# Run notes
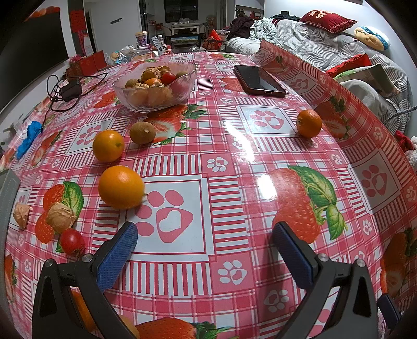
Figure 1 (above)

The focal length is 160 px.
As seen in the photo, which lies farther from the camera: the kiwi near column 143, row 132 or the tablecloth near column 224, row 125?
The tablecloth.
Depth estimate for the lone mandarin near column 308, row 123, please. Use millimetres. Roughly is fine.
152 millimeters.
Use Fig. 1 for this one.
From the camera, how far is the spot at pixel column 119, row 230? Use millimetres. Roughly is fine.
90 millimeters.
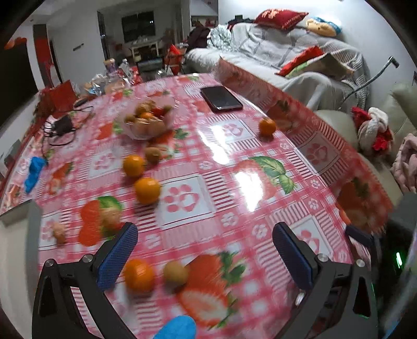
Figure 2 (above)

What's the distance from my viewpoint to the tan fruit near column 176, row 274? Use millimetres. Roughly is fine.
129 millimeters.
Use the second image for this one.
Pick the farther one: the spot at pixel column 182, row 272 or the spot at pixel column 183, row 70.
The spot at pixel column 183, row 70.
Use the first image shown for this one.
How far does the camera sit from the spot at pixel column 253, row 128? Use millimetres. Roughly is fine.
179 millimeters.
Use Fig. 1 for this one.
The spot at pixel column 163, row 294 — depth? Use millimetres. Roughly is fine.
84 millimeters.
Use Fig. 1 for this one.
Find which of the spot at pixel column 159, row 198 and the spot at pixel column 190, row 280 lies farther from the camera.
The spot at pixel column 159, row 198.
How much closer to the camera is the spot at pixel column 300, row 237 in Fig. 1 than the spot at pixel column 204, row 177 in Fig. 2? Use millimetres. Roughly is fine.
125 millimeters.
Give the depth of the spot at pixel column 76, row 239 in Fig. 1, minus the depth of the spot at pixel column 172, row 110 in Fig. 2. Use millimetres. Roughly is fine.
-179 millimeters.
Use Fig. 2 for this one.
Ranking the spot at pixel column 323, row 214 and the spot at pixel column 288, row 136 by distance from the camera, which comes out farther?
The spot at pixel column 288, row 136.
